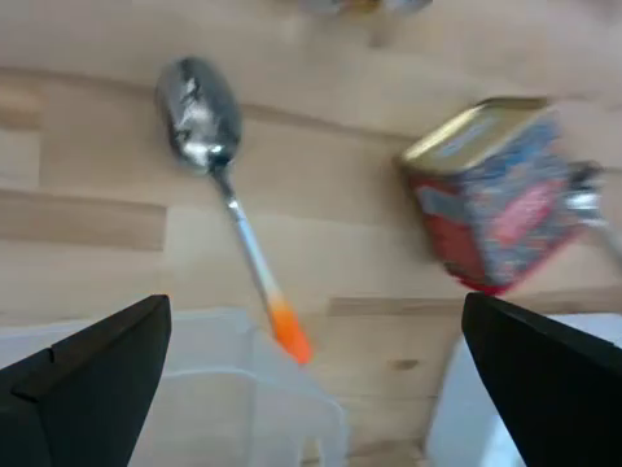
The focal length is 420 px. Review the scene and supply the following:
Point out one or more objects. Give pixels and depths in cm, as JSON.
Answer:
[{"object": "orange-handled spoon", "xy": [254, 253], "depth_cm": 21.2}]

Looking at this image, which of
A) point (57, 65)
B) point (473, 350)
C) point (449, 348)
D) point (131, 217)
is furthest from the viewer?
point (449, 348)

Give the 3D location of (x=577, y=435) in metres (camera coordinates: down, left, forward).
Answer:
(0.035, -0.046, 0.075)

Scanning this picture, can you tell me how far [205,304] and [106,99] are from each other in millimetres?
105

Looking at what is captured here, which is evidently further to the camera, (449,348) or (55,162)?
(449,348)

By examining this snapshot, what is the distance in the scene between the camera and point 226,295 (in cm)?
21.3

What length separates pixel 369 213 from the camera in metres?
0.234

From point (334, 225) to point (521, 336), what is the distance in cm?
14.4

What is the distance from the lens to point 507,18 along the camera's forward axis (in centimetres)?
23.2

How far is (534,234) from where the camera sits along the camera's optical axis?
0.224m

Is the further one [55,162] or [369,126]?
[369,126]

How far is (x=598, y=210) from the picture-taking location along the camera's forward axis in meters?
0.312

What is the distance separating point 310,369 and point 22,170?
0.592 feet

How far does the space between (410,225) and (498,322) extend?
0.154 meters

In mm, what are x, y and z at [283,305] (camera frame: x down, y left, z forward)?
(39, 15, 229)

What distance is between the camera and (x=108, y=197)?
0.176m

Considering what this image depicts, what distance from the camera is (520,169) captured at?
207mm

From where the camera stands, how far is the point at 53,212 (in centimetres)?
16.9
